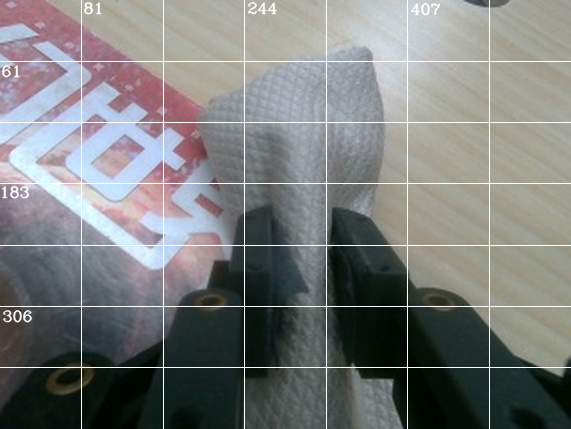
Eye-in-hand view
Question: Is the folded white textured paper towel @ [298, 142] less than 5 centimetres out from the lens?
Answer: No

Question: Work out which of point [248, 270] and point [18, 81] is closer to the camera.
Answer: Going with point [248, 270].

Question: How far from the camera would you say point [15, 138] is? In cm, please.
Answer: 11.3 centimetres or so.

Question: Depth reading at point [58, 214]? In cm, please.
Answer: About 10.7 centimetres.

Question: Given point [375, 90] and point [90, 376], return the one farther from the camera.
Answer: Point [375, 90], I'd say.

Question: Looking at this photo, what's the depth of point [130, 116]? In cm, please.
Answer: 12.5 centimetres.

